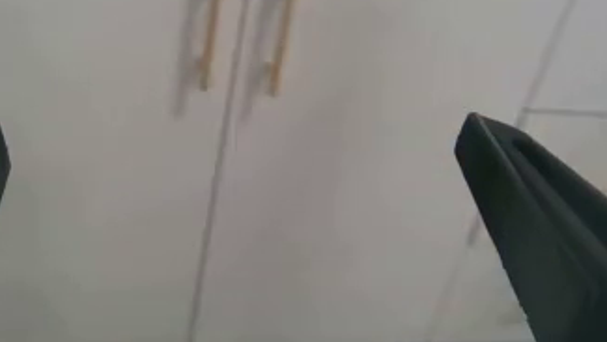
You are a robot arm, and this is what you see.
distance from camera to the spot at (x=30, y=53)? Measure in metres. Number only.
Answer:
0.594
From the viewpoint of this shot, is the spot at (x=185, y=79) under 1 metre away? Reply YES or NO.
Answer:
YES
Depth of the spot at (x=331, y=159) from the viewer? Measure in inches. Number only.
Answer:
31.4
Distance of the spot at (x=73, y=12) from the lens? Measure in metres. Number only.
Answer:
0.588
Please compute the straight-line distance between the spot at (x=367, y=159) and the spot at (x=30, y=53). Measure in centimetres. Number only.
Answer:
43.6
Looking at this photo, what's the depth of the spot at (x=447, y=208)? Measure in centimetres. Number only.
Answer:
91.3
